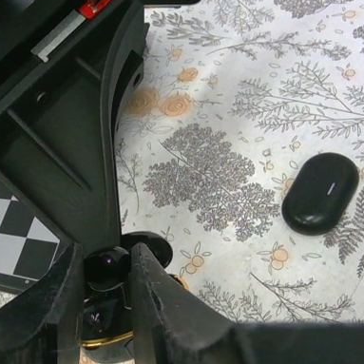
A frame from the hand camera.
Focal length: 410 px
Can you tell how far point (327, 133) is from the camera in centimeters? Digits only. 35.9
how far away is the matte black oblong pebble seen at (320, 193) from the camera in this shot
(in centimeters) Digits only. 30.9
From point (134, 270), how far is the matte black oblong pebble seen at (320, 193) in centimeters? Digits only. 22.2
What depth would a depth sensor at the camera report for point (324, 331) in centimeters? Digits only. 3.5
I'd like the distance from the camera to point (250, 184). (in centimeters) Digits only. 35.1
